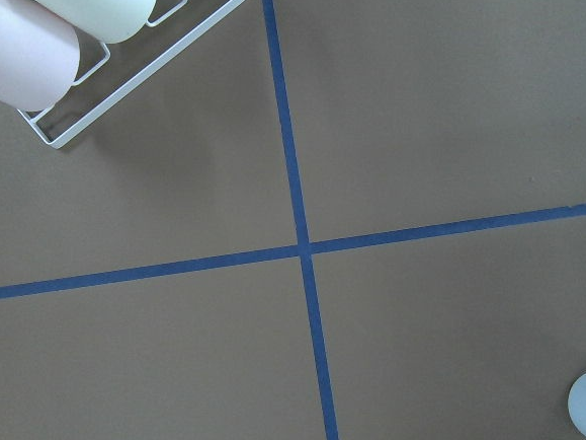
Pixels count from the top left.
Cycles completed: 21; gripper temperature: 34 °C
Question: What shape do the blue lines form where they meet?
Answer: A cross.

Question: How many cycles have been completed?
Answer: A total of 21 cycles have been completed.

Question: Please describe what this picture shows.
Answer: The picture shows a greyish-brown surface divided by crossing blue lines, with white rounded objects on a white wire rack at the upper left and part of another pale object at the lower right edge.

Question: What is the direct line distance between the spot at (458, 423) and the cup rack at (154, 69)?
Answer: It's about 401mm.

